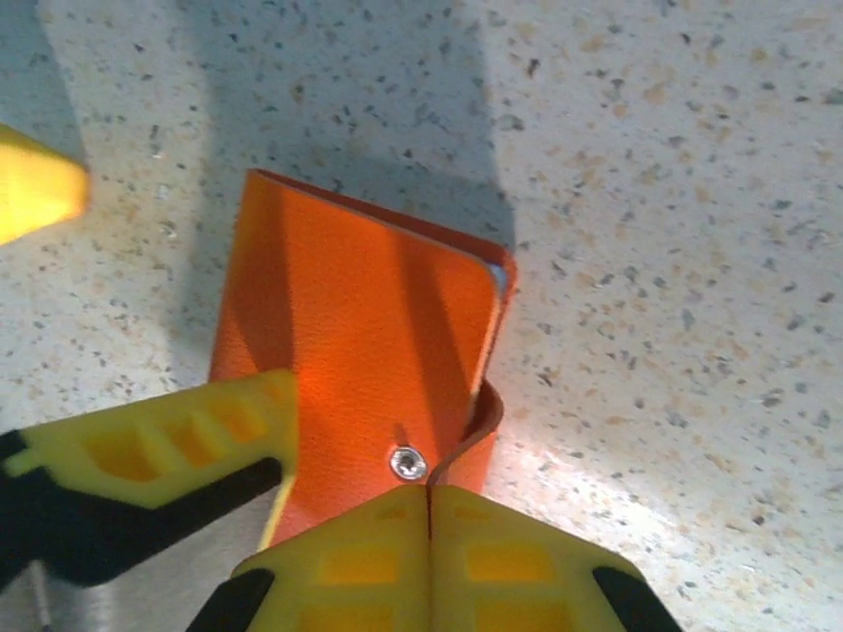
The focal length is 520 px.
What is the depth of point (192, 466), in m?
0.081
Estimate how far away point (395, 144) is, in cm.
12.2
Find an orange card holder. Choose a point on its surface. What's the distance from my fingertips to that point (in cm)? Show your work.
Where the fingertips would meet: pixel (431, 512), depth ~ 9.3 cm
Orange card holder: pixel (376, 302), depth ~ 11.4 cm
Ahead = object depth - fingertip depth = 11.4 - 9.3 = 2.1 cm
Right of the fingertips ~ -1.2 cm
Down from the fingertips ~ -3.9 cm
Distance = sqrt(ahead**2 + right**2 + down**2) = sqrt(2.1**2 + (-1.2)**2 + (-3.9)**2) = 4.6 cm
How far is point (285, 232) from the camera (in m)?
0.118
